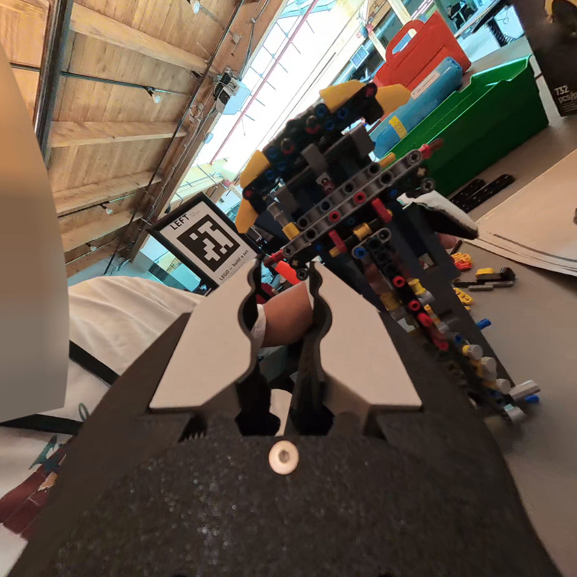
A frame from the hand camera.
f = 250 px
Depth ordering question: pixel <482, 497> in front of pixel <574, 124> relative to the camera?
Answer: Yes.
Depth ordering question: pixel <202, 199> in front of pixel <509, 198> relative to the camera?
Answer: No.
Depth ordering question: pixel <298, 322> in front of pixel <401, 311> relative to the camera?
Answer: No.
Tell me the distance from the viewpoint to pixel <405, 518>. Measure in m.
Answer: 0.042 metres.
